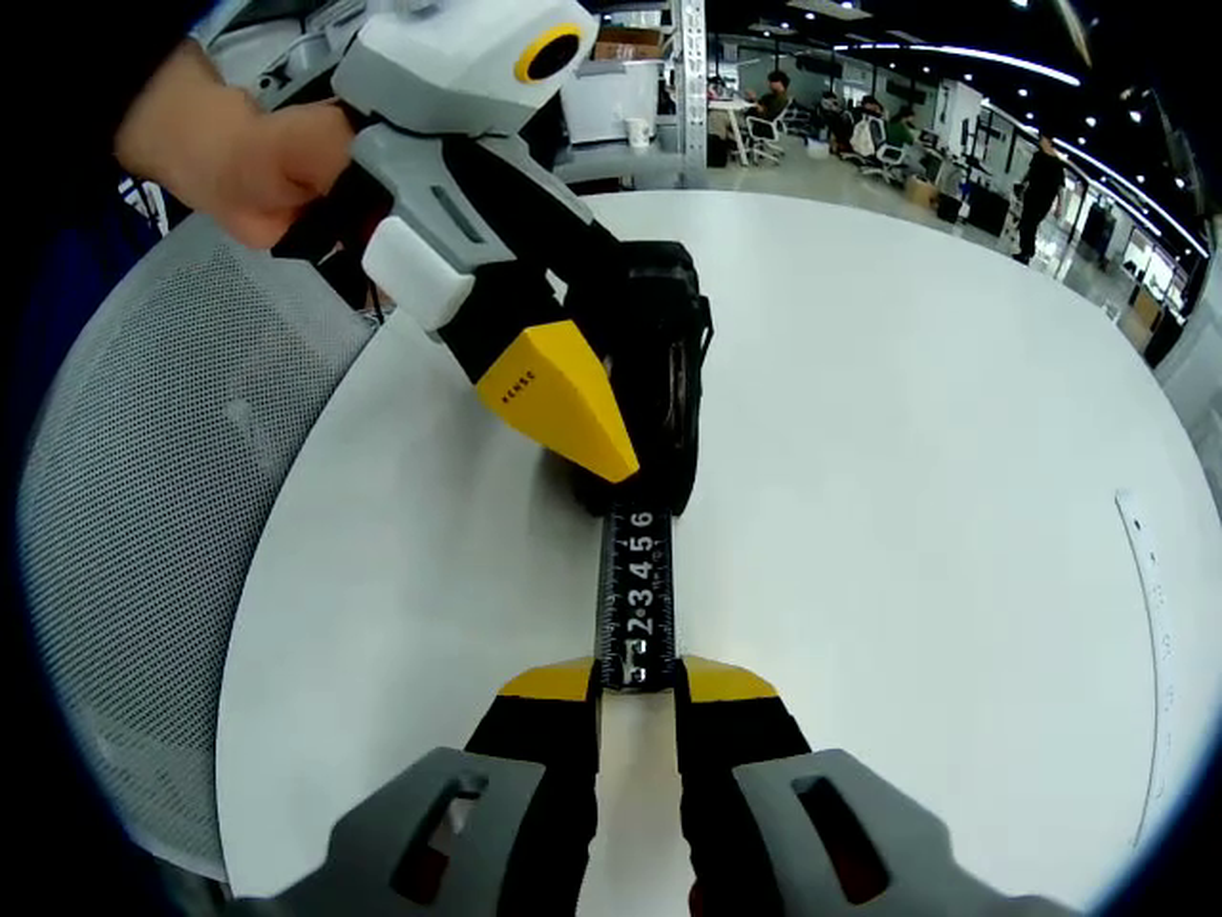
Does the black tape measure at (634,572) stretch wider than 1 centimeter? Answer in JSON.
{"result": true}
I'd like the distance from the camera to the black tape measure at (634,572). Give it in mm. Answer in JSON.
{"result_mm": 123}
